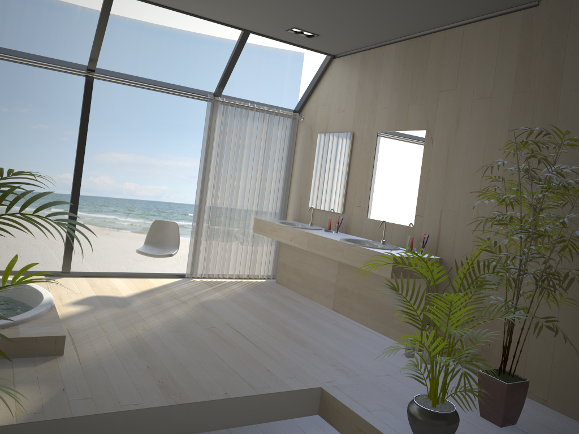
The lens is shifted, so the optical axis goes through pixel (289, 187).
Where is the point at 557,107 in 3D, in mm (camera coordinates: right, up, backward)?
(1818, 539, -3400)

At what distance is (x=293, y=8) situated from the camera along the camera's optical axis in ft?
14.4

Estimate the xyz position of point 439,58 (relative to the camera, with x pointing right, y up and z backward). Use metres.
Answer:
(1.31, 1.12, -4.37)

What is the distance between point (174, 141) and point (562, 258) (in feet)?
44.5

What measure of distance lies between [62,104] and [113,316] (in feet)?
39.4

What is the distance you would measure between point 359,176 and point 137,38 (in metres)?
12.0

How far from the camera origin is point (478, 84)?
13.1 feet

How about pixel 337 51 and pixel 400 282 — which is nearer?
pixel 400 282

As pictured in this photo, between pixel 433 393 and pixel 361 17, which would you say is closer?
pixel 433 393

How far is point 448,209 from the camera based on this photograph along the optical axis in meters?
4.11

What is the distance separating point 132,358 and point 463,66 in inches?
132

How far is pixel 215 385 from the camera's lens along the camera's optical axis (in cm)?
293

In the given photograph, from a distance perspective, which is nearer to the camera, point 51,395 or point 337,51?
point 51,395

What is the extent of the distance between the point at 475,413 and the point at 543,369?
2.13ft

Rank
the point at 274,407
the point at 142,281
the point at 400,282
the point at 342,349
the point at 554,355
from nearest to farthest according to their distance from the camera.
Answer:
1. the point at 274,407
2. the point at 554,355
3. the point at 342,349
4. the point at 400,282
5. the point at 142,281

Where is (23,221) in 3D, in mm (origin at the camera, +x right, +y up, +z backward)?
(-7452, -960, -14020)

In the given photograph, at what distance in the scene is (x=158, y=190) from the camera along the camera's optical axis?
50.8ft

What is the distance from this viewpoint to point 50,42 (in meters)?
14.1

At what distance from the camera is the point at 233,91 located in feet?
52.5

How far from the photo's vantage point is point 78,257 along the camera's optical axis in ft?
48.4

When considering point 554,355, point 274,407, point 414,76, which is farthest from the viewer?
point 414,76

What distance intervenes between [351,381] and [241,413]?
805 mm

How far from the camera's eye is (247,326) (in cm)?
418
